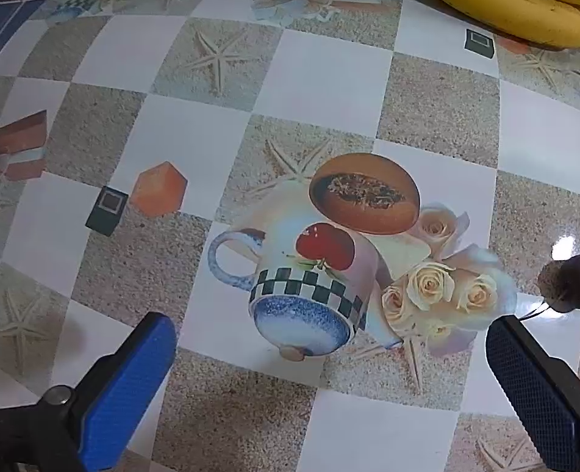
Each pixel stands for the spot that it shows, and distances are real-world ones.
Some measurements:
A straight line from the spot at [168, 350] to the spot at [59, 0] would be 32.6 centimeters long.
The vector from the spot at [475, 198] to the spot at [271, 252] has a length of 10.4 centimeters.
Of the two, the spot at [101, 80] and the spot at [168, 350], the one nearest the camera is the spot at [168, 350].
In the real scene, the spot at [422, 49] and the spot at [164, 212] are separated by 17.4 centimeters, point to point.
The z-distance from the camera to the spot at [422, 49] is 19.5 centimeters.
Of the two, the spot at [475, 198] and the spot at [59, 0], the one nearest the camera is the spot at [475, 198].
